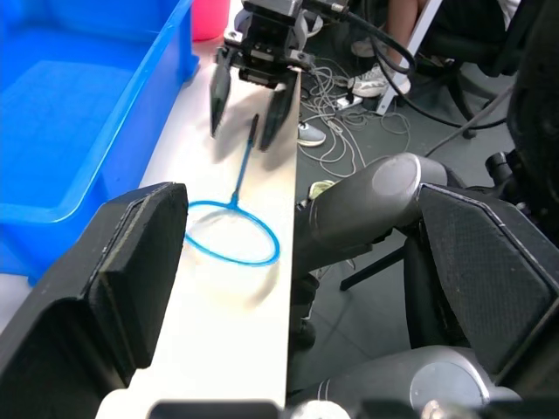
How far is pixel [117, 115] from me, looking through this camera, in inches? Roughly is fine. 8 inches
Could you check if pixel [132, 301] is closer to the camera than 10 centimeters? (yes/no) yes
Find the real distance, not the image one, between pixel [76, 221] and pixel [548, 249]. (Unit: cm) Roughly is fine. 19 centimeters
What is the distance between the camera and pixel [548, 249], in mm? 61 millimeters
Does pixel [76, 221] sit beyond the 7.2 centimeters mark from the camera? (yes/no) yes
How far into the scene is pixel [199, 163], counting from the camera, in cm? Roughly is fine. 31 centimeters
